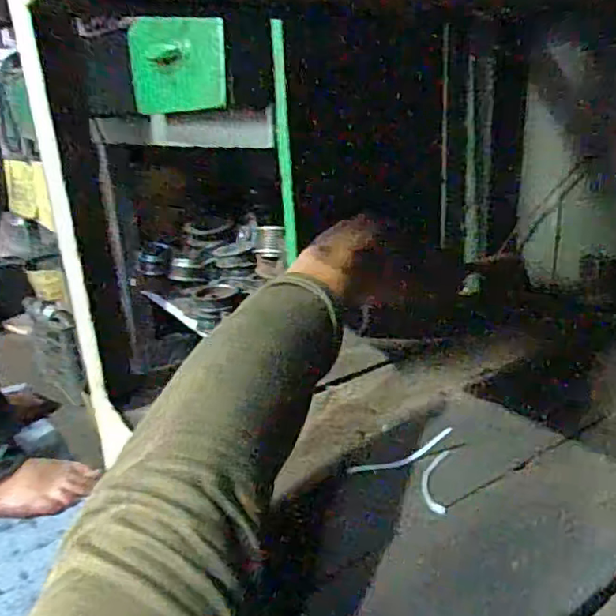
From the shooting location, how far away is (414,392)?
1.659ft

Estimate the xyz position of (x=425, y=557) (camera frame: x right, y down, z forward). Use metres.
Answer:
(0.061, 0.130, 0.308)

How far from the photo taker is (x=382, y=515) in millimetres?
337

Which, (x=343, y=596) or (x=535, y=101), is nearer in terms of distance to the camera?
(x=343, y=596)

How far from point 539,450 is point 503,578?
12.9 cm

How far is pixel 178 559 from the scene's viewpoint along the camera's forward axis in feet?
0.72

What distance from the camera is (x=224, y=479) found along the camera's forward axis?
256 millimetres

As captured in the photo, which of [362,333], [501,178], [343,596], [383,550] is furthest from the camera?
[501,178]

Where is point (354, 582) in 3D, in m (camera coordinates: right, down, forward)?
(0.023, 0.133, 0.287)

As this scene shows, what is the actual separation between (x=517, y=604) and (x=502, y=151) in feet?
1.70

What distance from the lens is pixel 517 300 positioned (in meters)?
0.70

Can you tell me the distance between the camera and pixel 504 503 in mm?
348

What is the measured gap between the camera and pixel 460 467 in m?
0.39

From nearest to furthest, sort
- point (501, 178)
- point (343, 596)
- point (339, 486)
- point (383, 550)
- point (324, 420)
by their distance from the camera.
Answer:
1. point (343, 596)
2. point (383, 550)
3. point (339, 486)
4. point (324, 420)
5. point (501, 178)

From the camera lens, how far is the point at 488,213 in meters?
0.70

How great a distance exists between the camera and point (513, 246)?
0.70 m

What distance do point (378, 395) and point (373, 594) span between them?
0.23 metres

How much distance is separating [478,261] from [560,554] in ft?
1.48

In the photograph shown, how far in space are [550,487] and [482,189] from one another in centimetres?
41.8

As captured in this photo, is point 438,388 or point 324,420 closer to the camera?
point 324,420

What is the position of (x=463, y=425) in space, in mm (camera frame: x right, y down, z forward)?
(115, 87, 438)

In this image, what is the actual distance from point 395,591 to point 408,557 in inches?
1.01

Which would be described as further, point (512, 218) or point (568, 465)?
point (512, 218)
